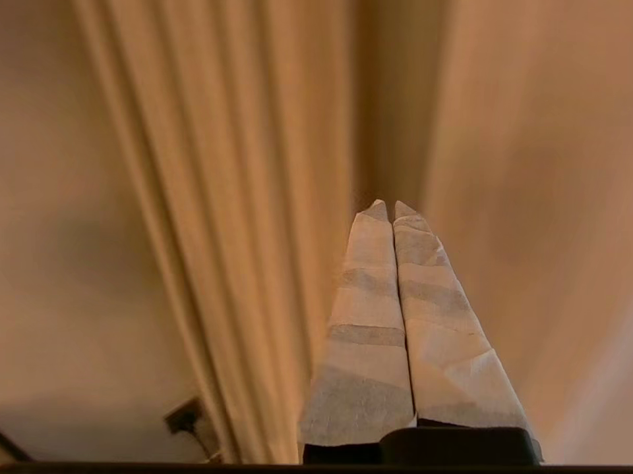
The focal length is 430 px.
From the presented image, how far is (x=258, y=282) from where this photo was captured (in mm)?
635

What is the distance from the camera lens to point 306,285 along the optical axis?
577 mm

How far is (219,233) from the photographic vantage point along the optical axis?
0.626m

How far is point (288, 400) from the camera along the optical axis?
29.73 inches

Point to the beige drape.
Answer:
[228,198]

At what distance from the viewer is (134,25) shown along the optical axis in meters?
0.481

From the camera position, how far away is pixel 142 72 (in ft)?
1.704
